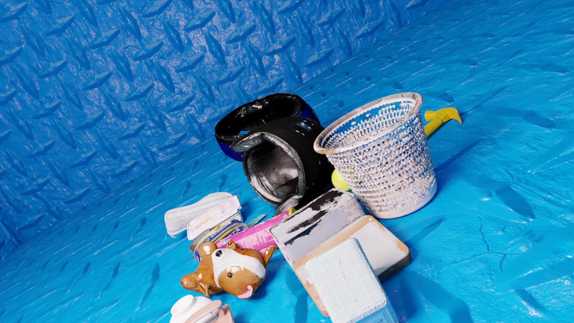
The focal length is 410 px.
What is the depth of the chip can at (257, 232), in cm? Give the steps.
Opposite edges: (216, 245), (295, 210)
True span across the line of sight ≈ 19.8 cm
Span in the image = √((295 − 216)² + (245 − 210)²) = 86 px
Depth = focal length × true span ÷ span in the image = 410 × 19.8 ÷ 86 = 94.4 cm
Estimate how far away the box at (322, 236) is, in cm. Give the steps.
Opposite edges: (308, 295), (397, 237)
True span across the line of sight ≈ 19.6 cm
Span in the image = √((397 − 308)² + (295 − 237)²) = 106 px
Depth = focal length × true span ÷ span in the image = 410 × 19.6 ÷ 106 = 75.8 cm
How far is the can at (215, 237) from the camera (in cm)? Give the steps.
Opposite edges: (193, 257), (243, 222)
True span across the line of sight ≈ 15.3 cm
Span in the image = √((243 − 193)² + (257 − 222)²) = 61 px
Depth = focal length × true span ÷ span in the image = 410 × 15.3 ÷ 61 = 102.8 cm
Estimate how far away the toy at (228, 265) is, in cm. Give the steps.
Opposite edges: (180, 282), (276, 247)
True span across the line of sight ≈ 21.2 cm
Span in the image = √((276 − 180)² + (282 − 247)²) = 102 px
Depth = focal length × true span ÷ span in the image = 410 × 21.2 ÷ 102 = 85.2 cm
